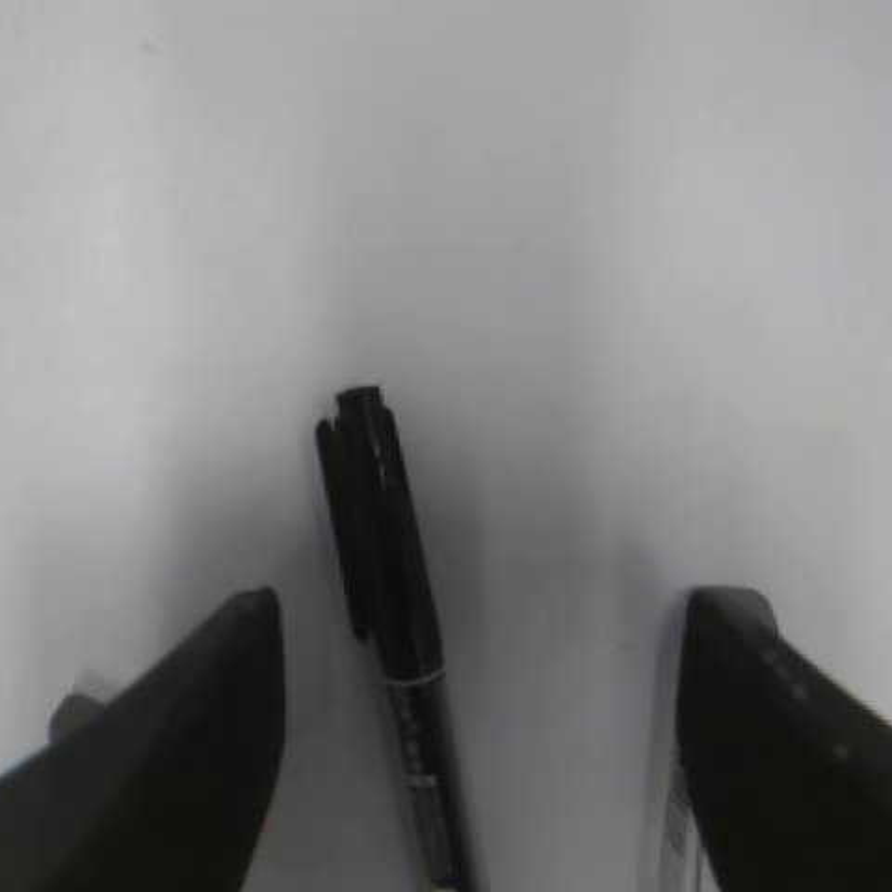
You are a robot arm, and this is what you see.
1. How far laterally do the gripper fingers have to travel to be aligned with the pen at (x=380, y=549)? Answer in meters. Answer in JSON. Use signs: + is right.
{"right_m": -0.016}
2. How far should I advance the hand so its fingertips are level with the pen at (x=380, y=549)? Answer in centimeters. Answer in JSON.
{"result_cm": 3.5}
